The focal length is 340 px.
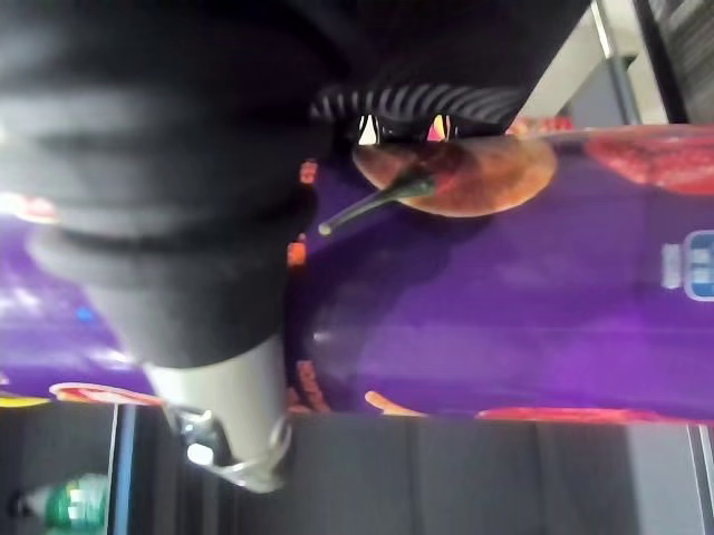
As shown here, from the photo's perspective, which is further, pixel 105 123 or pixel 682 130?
pixel 682 130

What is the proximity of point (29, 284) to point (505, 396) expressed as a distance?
11.4 centimetres

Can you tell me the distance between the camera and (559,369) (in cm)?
7.2

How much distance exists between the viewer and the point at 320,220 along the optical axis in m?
0.08

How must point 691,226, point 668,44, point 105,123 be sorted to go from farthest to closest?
point 668,44 > point 691,226 > point 105,123

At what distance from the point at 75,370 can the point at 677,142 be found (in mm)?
154

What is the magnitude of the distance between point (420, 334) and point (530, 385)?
0.089 ft

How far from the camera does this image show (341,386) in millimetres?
79

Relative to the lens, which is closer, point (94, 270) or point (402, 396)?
point (94, 270)

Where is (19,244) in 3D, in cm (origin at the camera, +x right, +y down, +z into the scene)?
(-7.6, -0.8, 7.7)

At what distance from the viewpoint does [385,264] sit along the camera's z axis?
7.3 centimetres

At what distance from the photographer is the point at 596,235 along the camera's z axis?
68 millimetres

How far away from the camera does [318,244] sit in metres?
0.07

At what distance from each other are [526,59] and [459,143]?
21 millimetres

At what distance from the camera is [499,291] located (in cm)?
7.0

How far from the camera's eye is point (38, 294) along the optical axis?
80 mm

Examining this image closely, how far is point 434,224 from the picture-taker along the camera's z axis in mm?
73

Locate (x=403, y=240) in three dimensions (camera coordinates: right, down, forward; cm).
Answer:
(1.2, -0.9, 7.3)

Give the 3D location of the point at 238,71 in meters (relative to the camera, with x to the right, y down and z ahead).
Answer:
(-0.014, -0.026, 0.043)

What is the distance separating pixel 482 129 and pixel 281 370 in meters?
0.08

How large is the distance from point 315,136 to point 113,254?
0.04 metres

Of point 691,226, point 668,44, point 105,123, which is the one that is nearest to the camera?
point 105,123

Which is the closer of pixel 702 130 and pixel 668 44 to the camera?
pixel 702 130
